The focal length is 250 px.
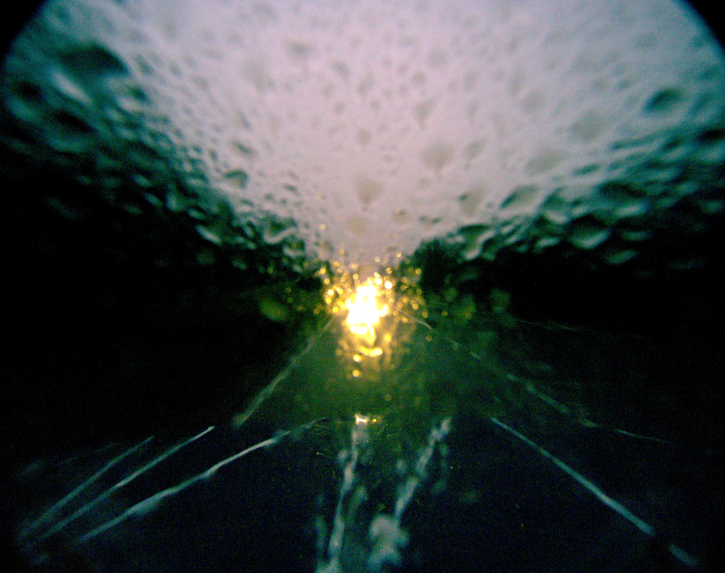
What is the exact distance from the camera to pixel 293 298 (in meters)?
19.8

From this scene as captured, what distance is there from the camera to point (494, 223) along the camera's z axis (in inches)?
1411

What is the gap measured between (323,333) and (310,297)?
14.2m

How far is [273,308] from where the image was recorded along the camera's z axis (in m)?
13.1

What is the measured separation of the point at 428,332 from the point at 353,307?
6.78 metres

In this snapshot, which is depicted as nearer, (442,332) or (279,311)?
(442,332)

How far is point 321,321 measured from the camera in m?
13.2

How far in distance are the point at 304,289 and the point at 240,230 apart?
9357 millimetres

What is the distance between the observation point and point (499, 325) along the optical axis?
974cm

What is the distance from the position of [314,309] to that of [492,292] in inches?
848

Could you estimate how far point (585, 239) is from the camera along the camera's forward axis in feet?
74.1

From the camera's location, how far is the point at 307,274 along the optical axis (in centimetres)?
3040

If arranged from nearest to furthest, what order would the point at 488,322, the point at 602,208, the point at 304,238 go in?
the point at 488,322
the point at 602,208
the point at 304,238

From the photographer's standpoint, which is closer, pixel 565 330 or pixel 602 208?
pixel 565 330

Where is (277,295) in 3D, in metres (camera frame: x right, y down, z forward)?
(-6.05, 0.46, 17.87)

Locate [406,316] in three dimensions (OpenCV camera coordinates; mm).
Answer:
(2283, 1447, 13554)

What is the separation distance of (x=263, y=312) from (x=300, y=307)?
4641 millimetres

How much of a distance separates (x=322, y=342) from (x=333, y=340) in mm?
355

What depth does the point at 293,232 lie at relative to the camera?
36.9 metres

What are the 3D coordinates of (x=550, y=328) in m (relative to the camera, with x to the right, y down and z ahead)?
(6.74, 1.42, 9.21)

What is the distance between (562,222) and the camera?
2254 centimetres

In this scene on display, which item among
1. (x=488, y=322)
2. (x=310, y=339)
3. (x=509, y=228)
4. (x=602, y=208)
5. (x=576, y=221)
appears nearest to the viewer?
(x=310, y=339)
